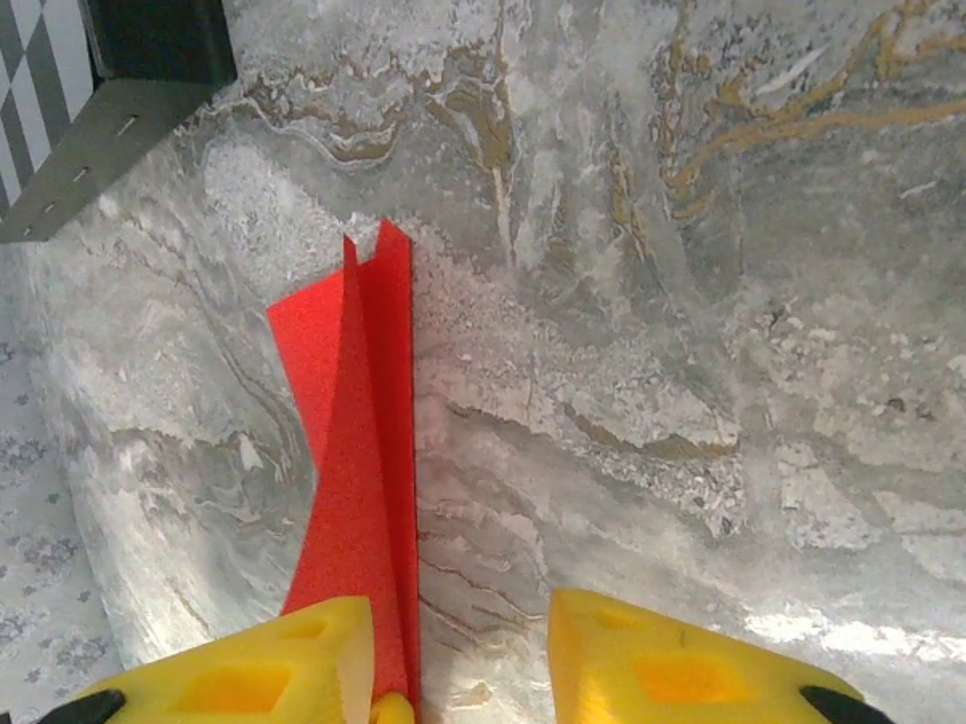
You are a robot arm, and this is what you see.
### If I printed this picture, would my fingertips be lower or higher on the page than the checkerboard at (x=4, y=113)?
lower

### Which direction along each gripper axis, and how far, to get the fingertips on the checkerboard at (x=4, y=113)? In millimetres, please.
left: 225 millimetres, up: 63 millimetres, forward: 270 millimetres

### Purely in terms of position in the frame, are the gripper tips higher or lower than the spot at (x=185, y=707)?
higher

